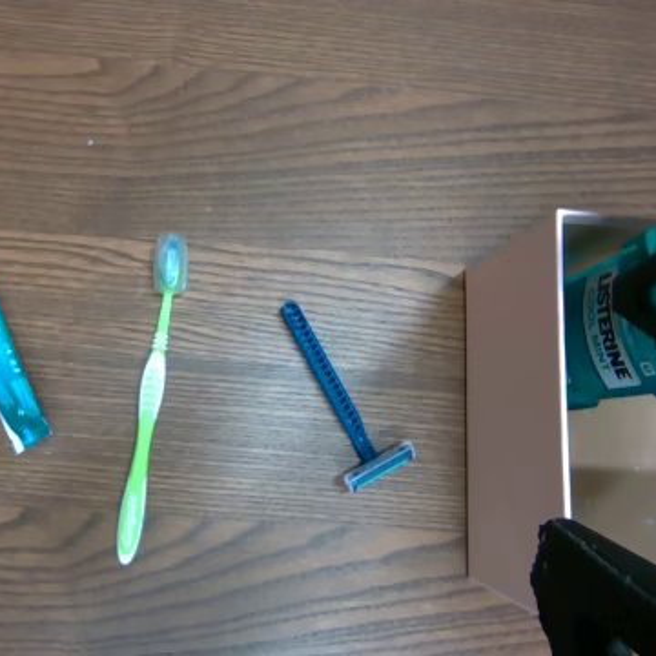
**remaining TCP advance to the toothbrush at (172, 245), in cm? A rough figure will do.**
About 26 cm.

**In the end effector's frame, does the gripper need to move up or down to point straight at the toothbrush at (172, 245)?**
You'd move down.

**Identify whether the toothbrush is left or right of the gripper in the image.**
The answer is left.

